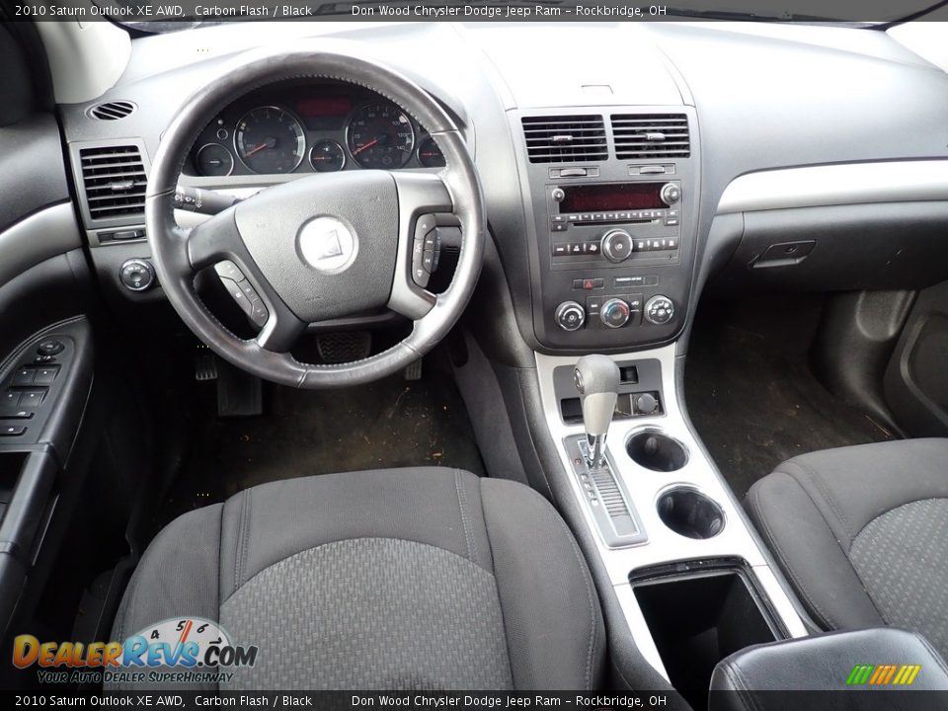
1. depth from camera for the seat cushion located at (x=383, y=583)
I need it in metres. No need to be exact. Digits only.
1.0
2. Is the cup holder located at (x=690, y=513) nearer the camera than point (x=829, y=12) is? (Y/N)
Y.
3. From where this photo was taken, how far away is the leather steering wheel rim located at (x=409, y=199)? I need it in metres. No need to be exact. Digits only.
1.1
